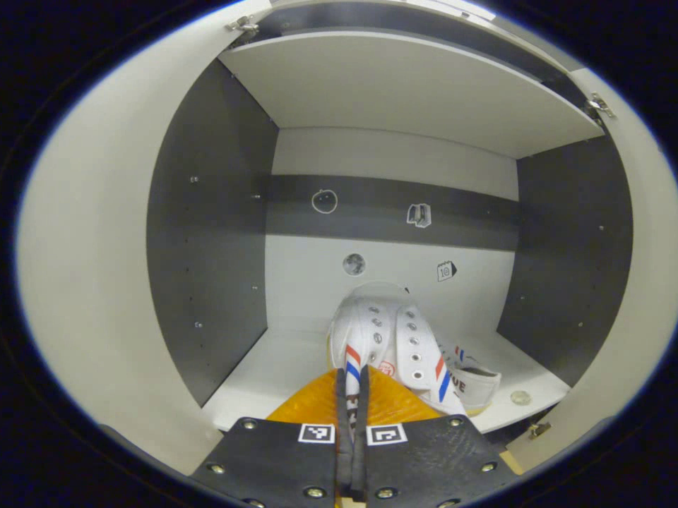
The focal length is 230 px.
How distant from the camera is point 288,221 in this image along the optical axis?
11.59 inches

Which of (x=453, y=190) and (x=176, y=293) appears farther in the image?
(x=453, y=190)

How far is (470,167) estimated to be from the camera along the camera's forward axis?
0.262 meters

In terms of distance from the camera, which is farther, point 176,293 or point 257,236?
point 257,236

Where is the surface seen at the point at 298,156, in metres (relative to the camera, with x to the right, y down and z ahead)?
(-0.058, -0.151, 0.281)

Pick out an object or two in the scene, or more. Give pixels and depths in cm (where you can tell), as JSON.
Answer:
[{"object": "white shoe", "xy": [388, 346]}, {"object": "shoe cabinet", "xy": [210, 232], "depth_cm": 16.9}, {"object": "bottom shelf", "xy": [268, 366]}]

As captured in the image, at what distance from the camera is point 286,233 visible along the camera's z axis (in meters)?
0.299

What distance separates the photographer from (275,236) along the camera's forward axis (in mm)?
301

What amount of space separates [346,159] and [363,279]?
18.6 cm

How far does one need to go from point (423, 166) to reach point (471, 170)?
75 millimetres

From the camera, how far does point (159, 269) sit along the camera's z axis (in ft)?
0.365

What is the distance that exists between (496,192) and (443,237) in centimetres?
12.2

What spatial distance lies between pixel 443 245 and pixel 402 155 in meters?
0.152

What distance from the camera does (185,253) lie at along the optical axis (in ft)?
0.453

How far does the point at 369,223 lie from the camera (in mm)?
289

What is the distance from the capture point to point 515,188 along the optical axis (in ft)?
0.840

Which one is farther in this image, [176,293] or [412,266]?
[412,266]

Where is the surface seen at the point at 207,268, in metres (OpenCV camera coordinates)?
(-0.112, 0.014, 0.168)
